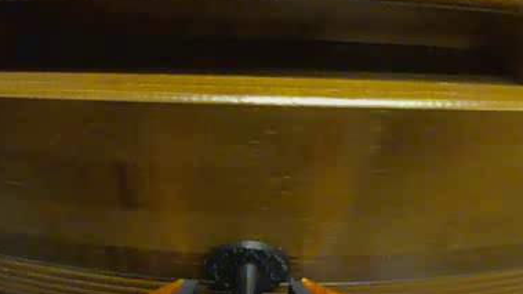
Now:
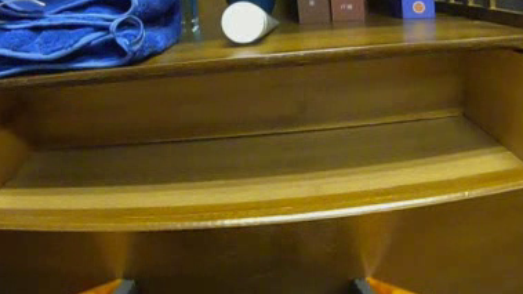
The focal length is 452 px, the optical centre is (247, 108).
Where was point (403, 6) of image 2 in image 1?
out of view
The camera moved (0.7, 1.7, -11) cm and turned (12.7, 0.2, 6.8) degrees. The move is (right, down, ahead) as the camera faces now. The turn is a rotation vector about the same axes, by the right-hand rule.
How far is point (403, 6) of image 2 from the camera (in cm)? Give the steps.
Match in image 1: out of view, so can't triangulate
Depth by eye ≈ 47.3 cm
